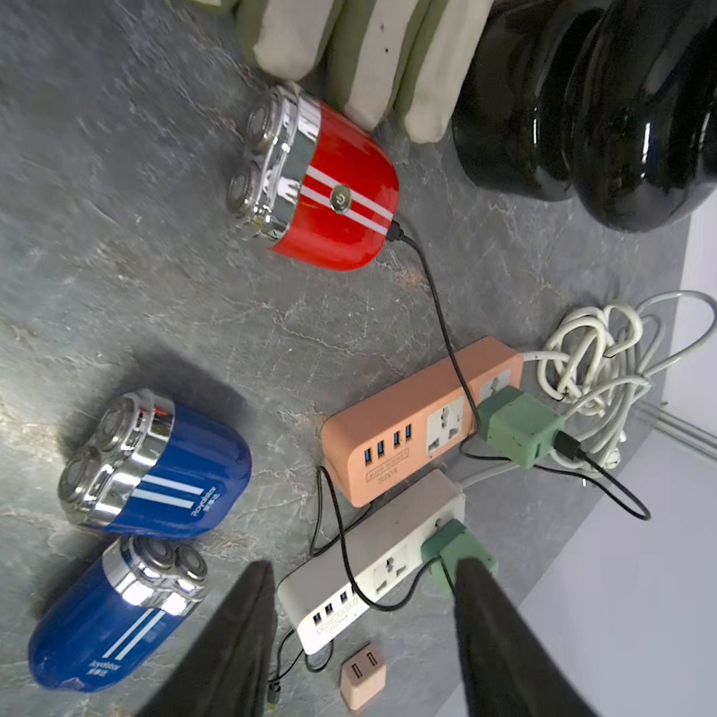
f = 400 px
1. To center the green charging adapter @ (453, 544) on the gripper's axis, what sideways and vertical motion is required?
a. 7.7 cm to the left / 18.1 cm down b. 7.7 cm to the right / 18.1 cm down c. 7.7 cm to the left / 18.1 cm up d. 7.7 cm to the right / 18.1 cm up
b
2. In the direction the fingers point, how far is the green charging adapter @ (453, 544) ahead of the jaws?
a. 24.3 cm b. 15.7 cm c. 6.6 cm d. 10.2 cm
b
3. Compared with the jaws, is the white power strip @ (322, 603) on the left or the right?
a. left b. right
a
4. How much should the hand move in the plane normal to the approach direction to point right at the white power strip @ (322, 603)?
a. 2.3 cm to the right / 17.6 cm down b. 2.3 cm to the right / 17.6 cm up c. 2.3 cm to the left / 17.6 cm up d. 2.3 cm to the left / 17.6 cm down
d
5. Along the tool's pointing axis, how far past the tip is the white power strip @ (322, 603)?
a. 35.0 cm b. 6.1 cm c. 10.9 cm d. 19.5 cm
c
